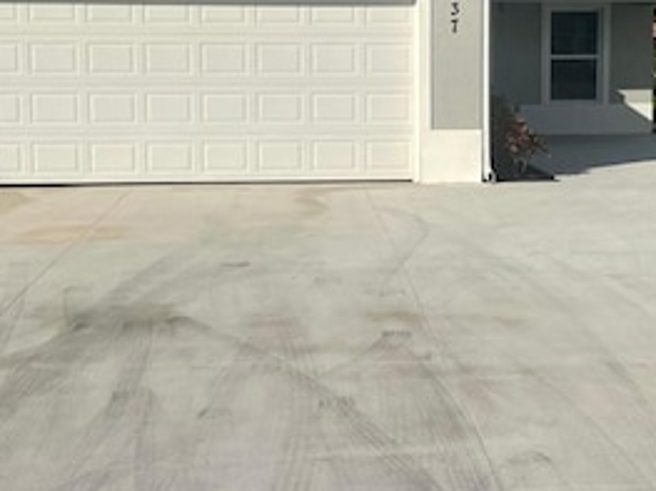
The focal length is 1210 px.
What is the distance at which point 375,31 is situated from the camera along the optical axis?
1349cm

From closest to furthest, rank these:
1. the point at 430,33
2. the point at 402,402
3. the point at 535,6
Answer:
the point at 402,402, the point at 430,33, the point at 535,6

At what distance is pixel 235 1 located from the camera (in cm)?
1335

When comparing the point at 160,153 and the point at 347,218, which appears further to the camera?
the point at 160,153

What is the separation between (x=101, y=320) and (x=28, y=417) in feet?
5.66

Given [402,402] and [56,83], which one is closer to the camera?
[402,402]

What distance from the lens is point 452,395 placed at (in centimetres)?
584

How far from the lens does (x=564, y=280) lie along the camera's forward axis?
8242 mm

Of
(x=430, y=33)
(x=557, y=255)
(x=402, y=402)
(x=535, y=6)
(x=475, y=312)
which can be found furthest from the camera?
(x=535, y=6)

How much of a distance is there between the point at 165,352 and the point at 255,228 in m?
3.99

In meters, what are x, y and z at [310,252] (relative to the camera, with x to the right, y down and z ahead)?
(-0.13, 0.05, 9.31)

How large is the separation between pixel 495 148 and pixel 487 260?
17.9ft

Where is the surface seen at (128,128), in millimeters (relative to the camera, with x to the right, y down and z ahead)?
(-2200, -1304, 13450)

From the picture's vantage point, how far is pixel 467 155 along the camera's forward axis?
13.5 metres

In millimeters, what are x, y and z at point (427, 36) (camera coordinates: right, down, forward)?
(1110, -2330, 13286)

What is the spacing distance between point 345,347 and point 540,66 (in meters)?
13.7

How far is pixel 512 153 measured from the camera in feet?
46.8

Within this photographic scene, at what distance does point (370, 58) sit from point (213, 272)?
220 inches

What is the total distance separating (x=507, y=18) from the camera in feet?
63.0

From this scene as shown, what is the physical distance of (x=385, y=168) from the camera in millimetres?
13714

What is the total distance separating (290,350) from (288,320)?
63 centimetres

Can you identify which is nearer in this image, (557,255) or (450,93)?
(557,255)

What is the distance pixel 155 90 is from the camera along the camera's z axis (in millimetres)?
13410
